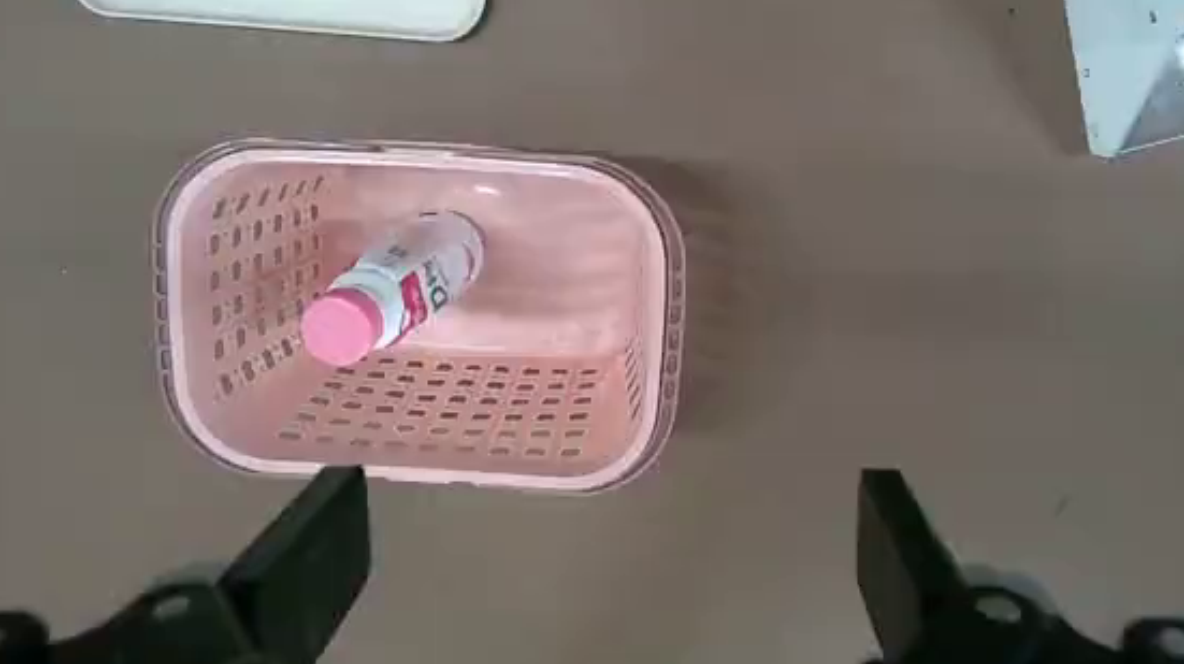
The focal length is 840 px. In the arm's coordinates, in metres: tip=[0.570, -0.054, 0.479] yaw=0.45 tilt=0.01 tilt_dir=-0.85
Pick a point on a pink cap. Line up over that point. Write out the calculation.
Pink cap: pixel (342, 325)
Going straight down, the gripper lands at: (655, 223)
Gap right in the image ≈ -0.164 m
Gap up in the image ≈ -0.048 m
Image right, in the arm's axes = (cos(yaw), sin(yaw)) = (cos(0.45), sin(0.45)) = (0.900, 0.435)
Image up, in the arm's axes = (-sin(yaw), cos(yaw)) = (-0.435, 0.900)
Move = gap right × image right + gap up × image up = -0.164 × (0.900, 0.435) + (-0.048) × (-0.435, 0.900) = (-0.127, -0.115) m
Target = tip + move = (0.570, -0.054) + (-0.127, -0.115) = (0.443, -0.169) m
Distance to move = √((-0.127)² + (-0.115)²) = 0.171 m
Lined up before moving (within 0.02 m)? 0.171 ≥ 0.02, so no
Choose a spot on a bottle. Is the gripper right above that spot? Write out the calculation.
Bottle: pixel (428, 263)
Going straight down, the gripper lands at: (655, 223)
Gap right in the image ≈ -0.144 m
Gap up in the image ≈ -0.033 m
Image right, in the arm's axes = (cos(yaw), sin(yaw)) = (cos(0.45), sin(0.45)) = (0.900, 0.435)
Image up, in the arm's axes = (-sin(yaw), cos(yaw)) = (-0.435, 0.900)
Move = gap right × image right + gap up × image up = -0.144 × (0.900, 0.435) + (-0.033) × (-0.435, 0.900) = (-0.115, -0.092) m
Target = tip + move = (0.570, -0.054) + (-0.115, -0.092) = (0.455, -0.146) m
Distance to move = √((-0.115)² + (-0.092)²) = 0.147 m
Lined up (within 0.02 m)? 0.147 ≥ 0.02, so no
